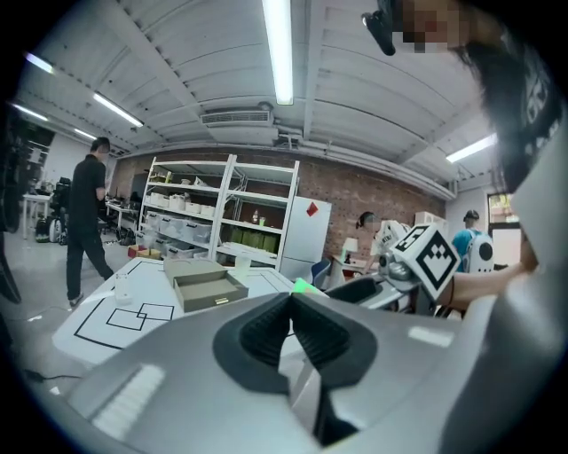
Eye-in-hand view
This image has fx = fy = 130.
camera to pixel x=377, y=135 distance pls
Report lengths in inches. Approximately 70.9 in
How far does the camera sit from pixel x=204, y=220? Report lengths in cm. Approximately 222.4 cm
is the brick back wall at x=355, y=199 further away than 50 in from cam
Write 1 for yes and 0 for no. 1
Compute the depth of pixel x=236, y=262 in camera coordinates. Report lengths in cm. Approximately 63.3 cm
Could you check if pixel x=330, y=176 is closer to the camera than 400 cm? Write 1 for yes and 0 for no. 1
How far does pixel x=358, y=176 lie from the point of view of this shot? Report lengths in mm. Approximately 2381 mm
